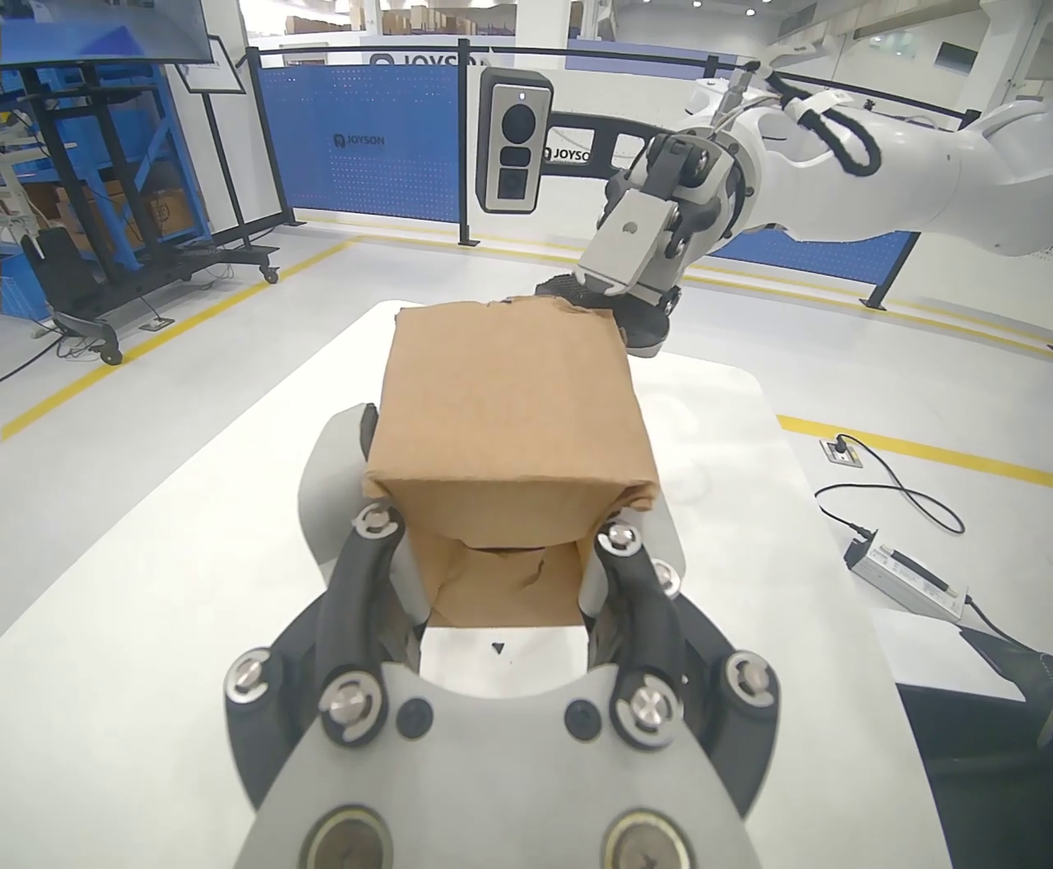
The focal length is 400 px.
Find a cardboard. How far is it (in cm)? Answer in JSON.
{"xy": [510, 439], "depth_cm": 9.4}
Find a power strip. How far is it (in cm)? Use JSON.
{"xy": [872, 559], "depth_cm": 97.0}
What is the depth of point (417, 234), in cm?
303.8
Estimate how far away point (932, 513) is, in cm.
117.6
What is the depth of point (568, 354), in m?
0.112
